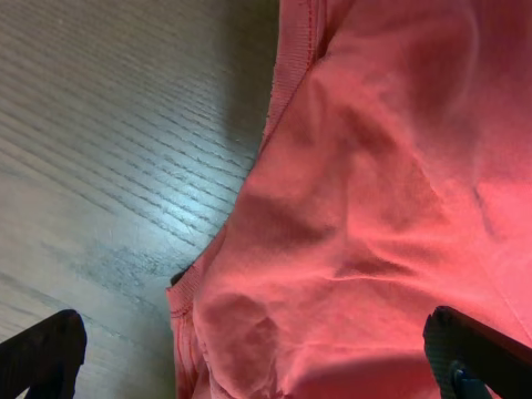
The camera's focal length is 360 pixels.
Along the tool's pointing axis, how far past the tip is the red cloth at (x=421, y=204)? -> 76 millimetres
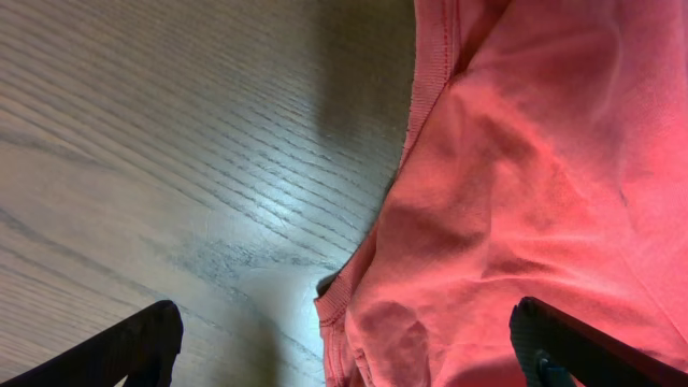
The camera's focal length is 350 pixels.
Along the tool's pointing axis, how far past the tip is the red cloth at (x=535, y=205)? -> 78 millimetres
